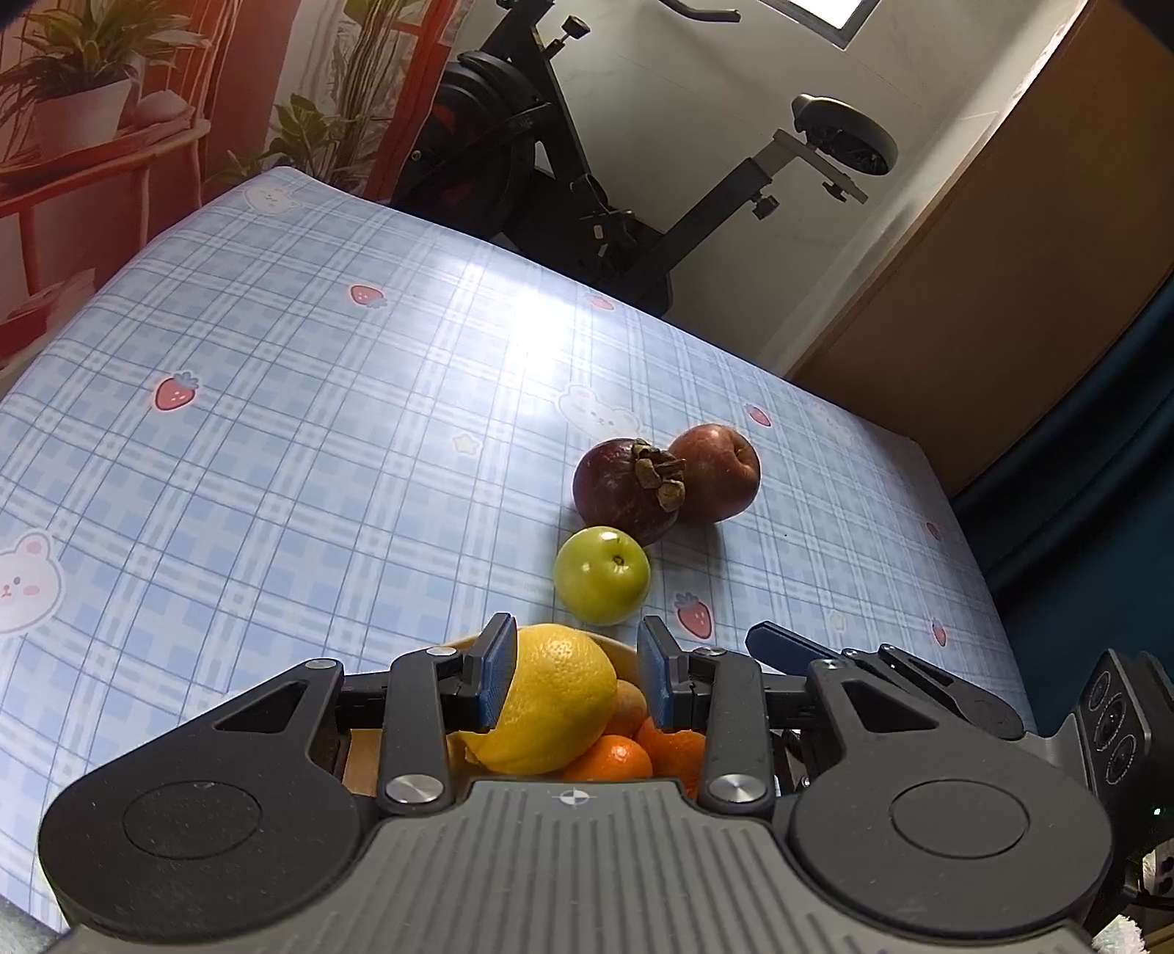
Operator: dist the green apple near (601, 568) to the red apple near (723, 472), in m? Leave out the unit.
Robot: 0.111
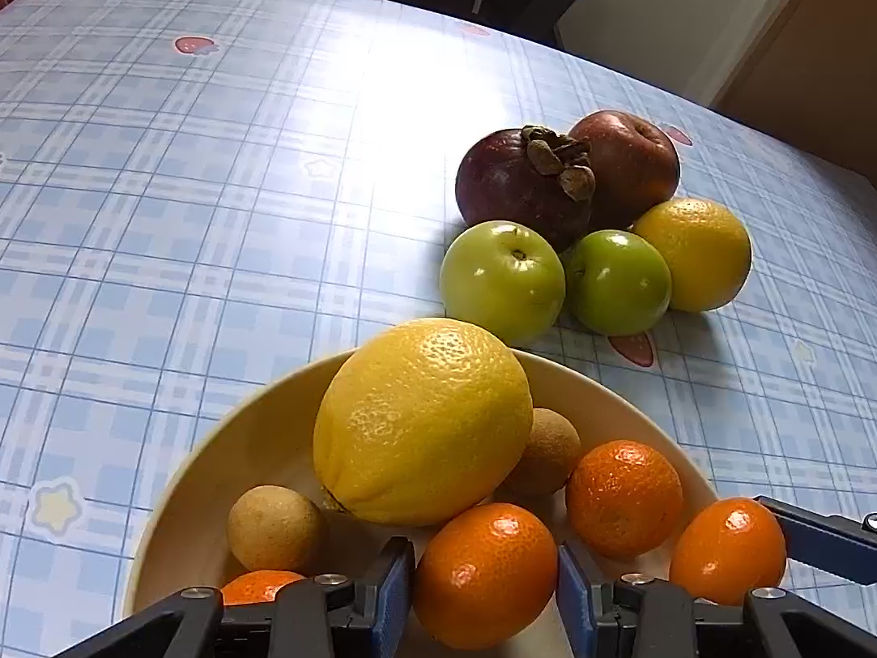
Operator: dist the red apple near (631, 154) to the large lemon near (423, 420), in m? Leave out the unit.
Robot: 0.191
